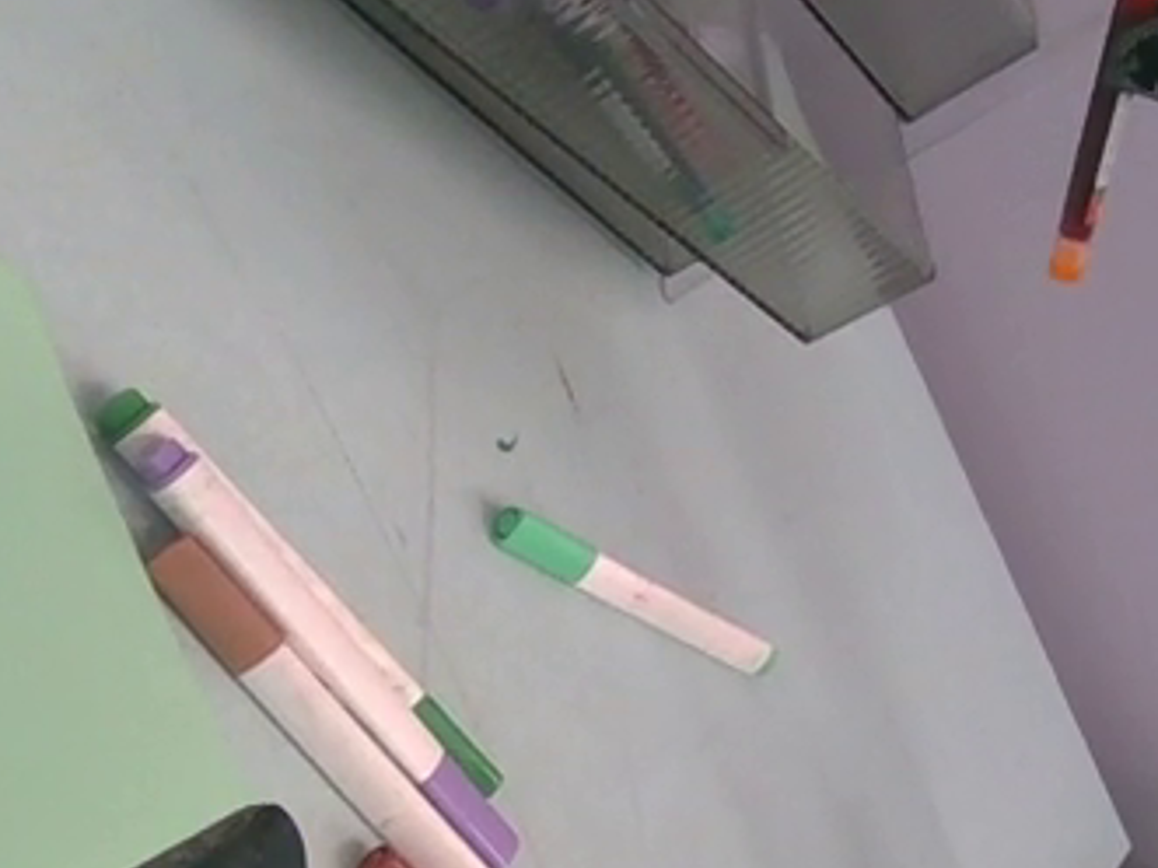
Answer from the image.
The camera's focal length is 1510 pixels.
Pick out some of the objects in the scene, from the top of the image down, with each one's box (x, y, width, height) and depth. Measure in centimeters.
1. green marker: [94, 388, 410, 410]; 31.5 cm
2. white marker: [490, 508, 287, 168]; 42.2 cm

